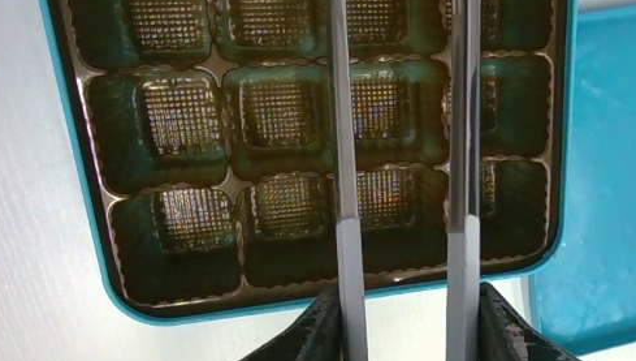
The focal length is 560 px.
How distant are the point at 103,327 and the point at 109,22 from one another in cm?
13.8

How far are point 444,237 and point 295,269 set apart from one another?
6.2 cm

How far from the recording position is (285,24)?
0.751ft

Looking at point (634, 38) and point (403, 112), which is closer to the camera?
point (403, 112)

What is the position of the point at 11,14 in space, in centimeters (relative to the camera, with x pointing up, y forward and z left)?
(6.3, 24.5, 11.6)

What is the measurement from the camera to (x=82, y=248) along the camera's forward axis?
267 millimetres

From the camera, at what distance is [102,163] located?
20.9 centimetres

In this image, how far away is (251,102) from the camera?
0.234 meters

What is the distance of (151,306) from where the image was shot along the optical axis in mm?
217

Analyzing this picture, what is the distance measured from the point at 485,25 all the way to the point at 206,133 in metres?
0.120

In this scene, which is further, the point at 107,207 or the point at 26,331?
the point at 26,331

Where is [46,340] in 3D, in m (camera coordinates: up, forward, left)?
(-0.073, 0.274, 0.122)

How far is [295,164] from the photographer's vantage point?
0.234 m

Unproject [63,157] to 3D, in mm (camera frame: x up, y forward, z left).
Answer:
(9, 258, 104)

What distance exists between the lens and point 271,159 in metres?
0.234

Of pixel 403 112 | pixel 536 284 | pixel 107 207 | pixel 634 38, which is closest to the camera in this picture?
pixel 107 207

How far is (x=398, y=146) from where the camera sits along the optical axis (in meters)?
0.232

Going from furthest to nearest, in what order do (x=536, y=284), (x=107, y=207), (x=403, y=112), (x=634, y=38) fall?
(x=536, y=284) > (x=634, y=38) > (x=403, y=112) > (x=107, y=207)

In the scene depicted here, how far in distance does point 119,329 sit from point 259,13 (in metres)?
0.158

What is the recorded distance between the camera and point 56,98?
9.93 inches

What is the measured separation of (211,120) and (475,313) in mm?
149

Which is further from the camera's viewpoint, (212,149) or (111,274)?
(212,149)

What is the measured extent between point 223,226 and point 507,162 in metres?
0.121
